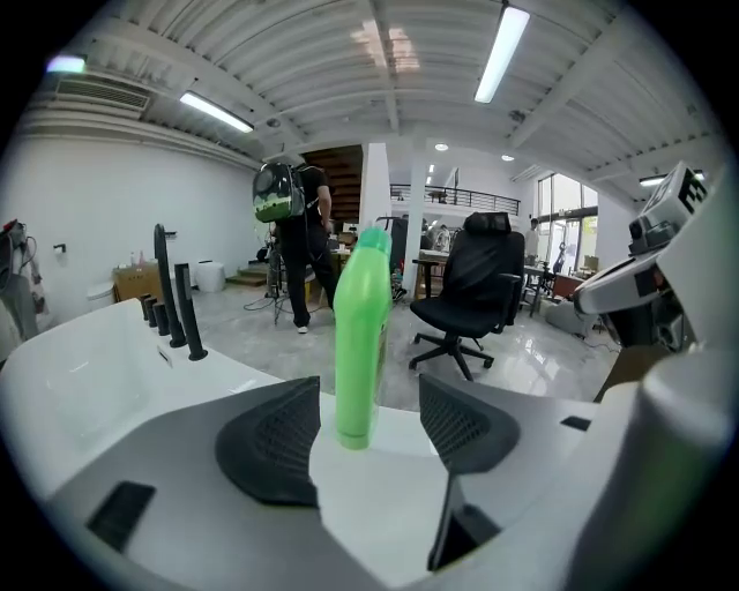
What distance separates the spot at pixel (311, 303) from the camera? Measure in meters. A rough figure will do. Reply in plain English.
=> About 2.2 meters from the camera.
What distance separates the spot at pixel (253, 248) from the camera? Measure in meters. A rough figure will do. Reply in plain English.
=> About 3.6 meters from the camera.
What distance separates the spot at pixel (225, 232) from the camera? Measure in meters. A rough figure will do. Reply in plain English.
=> About 2.8 meters from the camera.
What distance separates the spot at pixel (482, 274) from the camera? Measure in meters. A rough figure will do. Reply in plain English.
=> About 1.1 meters from the camera.
